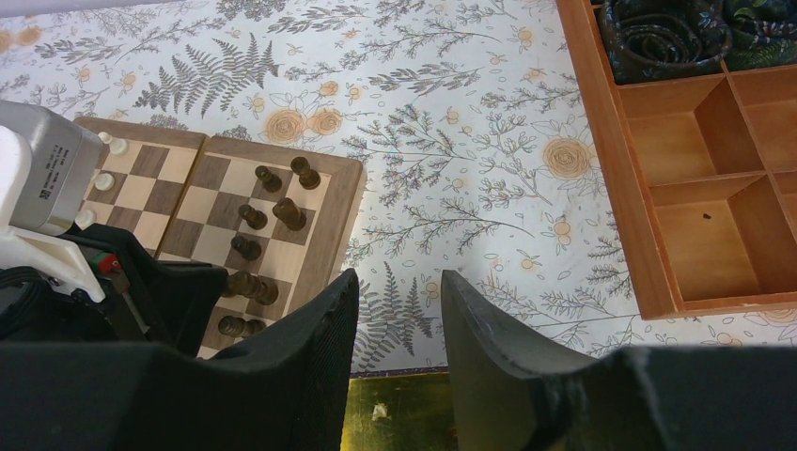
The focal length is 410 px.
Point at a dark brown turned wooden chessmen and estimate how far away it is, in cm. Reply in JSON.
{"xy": [300, 164], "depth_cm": 31.1}
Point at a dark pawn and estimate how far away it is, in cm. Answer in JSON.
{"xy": [256, 218], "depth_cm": 31.9}
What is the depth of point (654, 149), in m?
0.34
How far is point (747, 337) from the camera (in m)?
0.29
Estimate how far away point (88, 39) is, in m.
0.46
